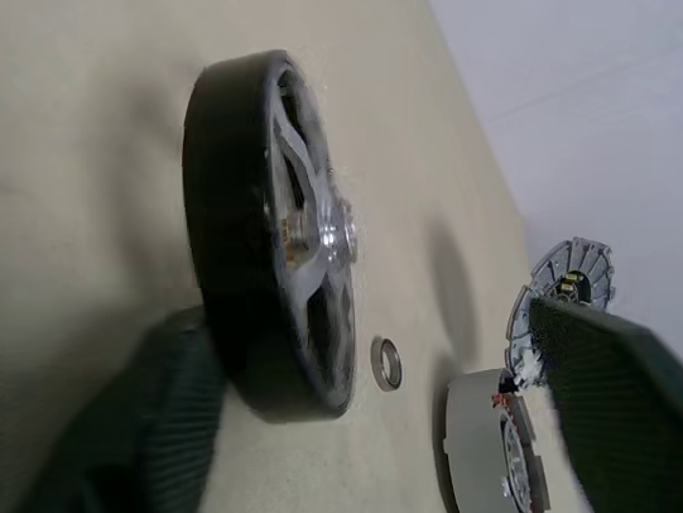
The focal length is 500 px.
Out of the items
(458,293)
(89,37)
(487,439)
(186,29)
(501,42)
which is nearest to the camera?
(89,37)

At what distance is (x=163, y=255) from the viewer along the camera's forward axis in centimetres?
10.7

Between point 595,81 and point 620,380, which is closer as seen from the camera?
point 620,380

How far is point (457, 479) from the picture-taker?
21.5 cm

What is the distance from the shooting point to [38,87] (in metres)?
0.090

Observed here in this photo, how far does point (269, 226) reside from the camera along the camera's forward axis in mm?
75

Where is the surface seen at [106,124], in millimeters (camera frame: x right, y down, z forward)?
(-49, -28, 103)

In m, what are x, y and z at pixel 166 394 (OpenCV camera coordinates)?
(-0.023, 0.018, 0.064)

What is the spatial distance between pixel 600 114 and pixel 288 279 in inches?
25.80

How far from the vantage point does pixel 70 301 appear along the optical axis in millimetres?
84

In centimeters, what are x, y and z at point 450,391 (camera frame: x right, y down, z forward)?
(5.3, 6.6, 24.3)

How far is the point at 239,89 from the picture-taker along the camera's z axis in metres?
0.084

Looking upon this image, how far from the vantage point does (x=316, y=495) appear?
0.440 ft

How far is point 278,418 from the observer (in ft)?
0.305

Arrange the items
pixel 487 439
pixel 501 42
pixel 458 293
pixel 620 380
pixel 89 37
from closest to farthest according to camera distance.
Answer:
pixel 620 380, pixel 89 37, pixel 487 439, pixel 458 293, pixel 501 42

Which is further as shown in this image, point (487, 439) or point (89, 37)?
point (487, 439)

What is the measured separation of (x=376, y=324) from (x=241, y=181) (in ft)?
0.459

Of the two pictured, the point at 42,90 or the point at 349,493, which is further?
the point at 349,493

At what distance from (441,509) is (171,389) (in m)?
0.185

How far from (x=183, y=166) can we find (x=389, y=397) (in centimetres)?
14.5

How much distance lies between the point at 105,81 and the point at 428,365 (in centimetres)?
19.4

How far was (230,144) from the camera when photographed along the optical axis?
7.8 centimetres

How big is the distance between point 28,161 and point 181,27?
2.72 inches
